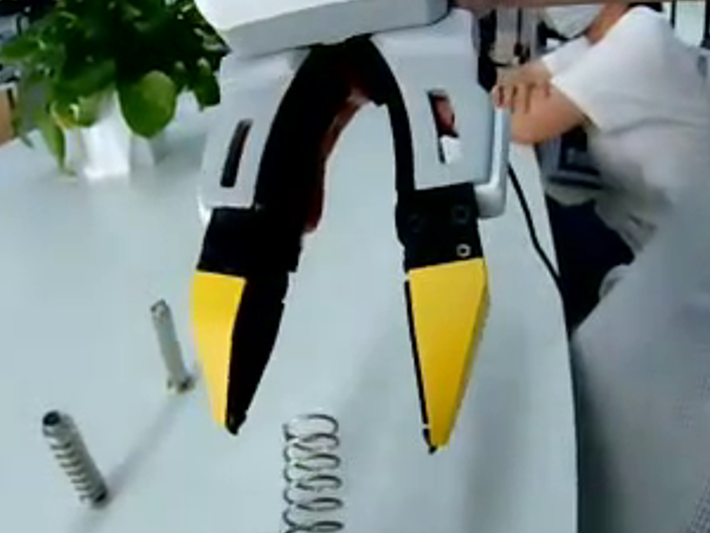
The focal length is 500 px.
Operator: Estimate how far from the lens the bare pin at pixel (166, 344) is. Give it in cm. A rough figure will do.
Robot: roughly 27 centimetres
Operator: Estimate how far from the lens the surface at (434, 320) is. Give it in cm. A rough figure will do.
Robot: roughly 13 centimetres
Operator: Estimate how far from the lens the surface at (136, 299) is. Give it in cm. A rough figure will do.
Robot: roughly 37 centimetres
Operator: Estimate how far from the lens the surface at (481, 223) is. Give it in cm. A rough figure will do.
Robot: roughly 49 centimetres
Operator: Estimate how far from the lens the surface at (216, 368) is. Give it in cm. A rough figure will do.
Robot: roughly 15 centimetres
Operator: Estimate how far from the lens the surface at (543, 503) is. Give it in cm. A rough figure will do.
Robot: roughly 21 centimetres
